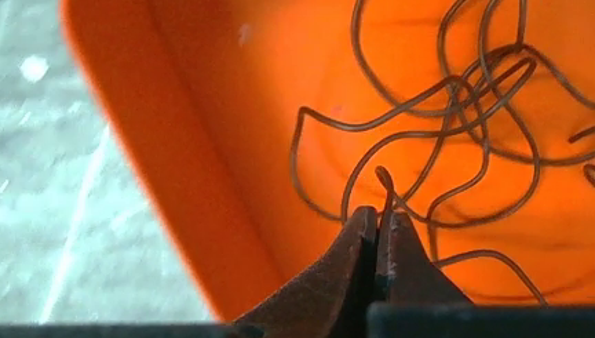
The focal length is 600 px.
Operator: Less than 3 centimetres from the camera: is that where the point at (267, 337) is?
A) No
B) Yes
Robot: A
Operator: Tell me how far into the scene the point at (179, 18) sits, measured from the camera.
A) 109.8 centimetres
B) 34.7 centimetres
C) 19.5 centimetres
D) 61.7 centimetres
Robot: C
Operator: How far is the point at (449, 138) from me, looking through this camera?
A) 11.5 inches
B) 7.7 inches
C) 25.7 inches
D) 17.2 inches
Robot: B
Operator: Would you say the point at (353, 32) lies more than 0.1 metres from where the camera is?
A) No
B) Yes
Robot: B
